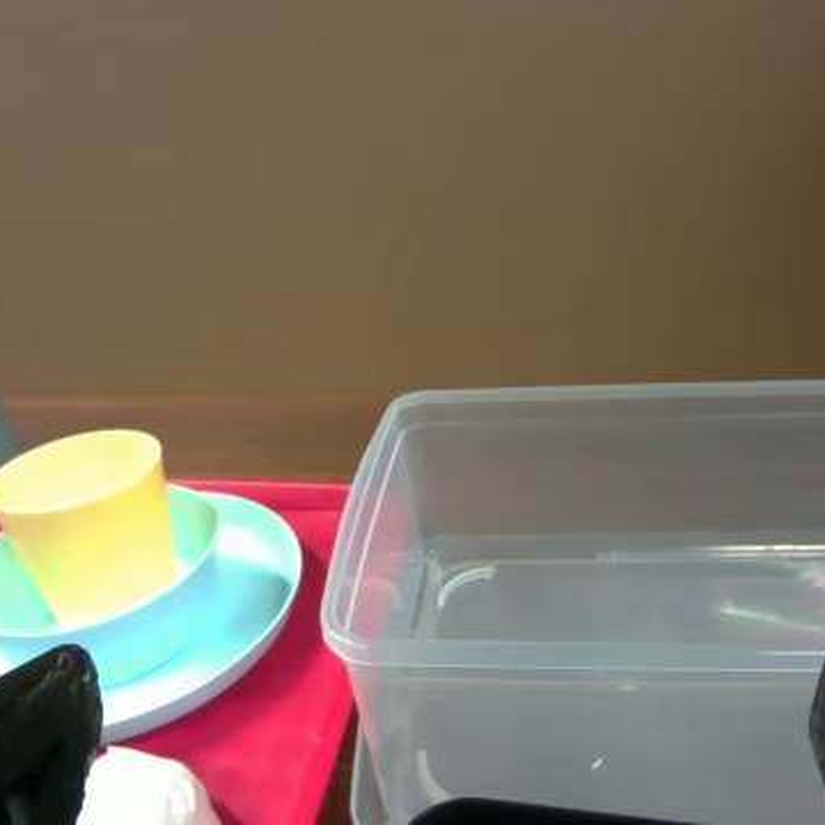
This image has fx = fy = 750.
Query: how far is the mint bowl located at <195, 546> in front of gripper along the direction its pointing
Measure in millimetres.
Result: ~238 millimetres
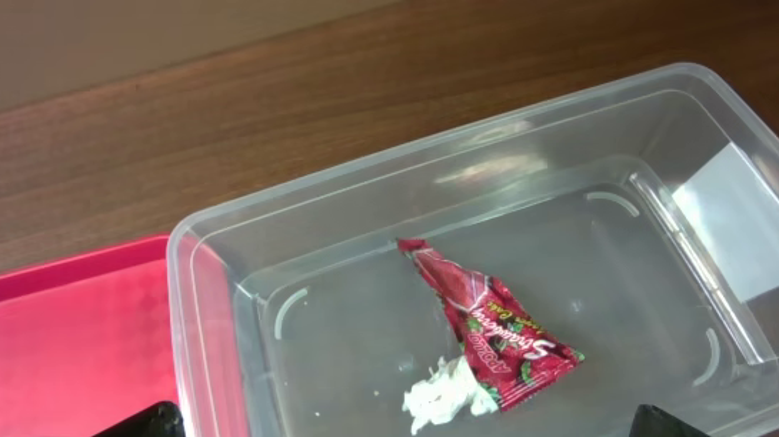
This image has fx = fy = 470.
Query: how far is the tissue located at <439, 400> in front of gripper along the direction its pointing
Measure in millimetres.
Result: ~139 millimetres
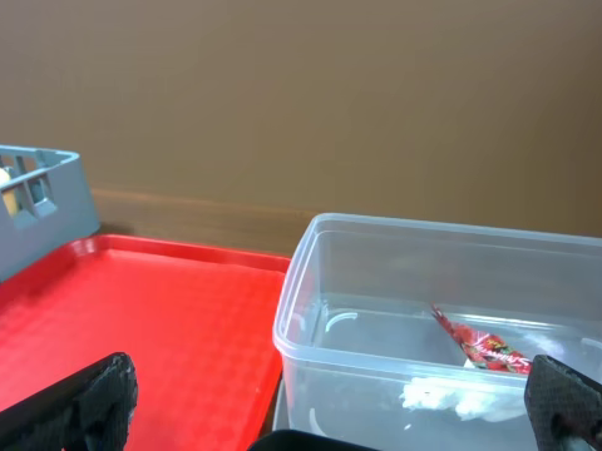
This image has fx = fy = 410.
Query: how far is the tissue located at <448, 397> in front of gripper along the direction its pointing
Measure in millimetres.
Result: ~142 millimetres
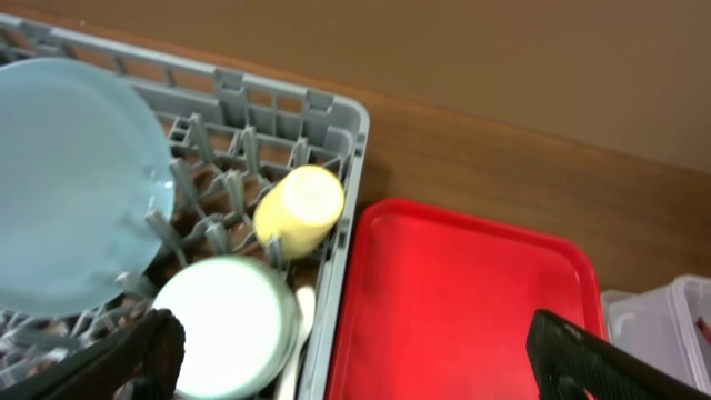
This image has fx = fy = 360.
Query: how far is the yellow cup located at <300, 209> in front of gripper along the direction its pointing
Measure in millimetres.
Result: ~199 millimetres
